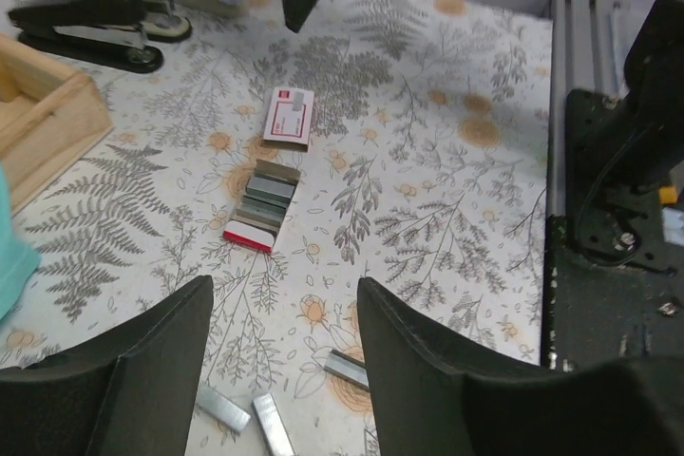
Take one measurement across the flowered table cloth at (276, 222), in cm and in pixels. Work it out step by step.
Physical size ~ 40.8 cm
Edge pixels: (22, 212), (542, 234)
Size in the image = sqrt((542 - 22)**2 + (234 - 212)**2) = 520 px
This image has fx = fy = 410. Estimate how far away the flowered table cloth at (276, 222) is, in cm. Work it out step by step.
Distance from the camera = focal length * physical size / size in the image = 410 * 40.8 / 520 = 32.2 cm
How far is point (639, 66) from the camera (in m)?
0.275
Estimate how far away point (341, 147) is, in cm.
36.2
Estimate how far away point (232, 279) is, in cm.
28.9
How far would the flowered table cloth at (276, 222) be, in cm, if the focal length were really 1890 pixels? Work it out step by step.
Distance from the camera = focal length * physical size / size in the image = 1890 * 40.8 / 520 = 148.3 cm
